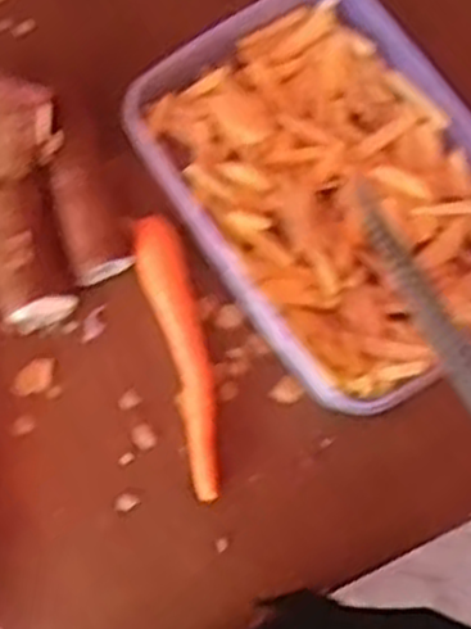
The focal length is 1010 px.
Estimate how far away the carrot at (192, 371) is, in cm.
65.9
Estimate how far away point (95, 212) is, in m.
0.646
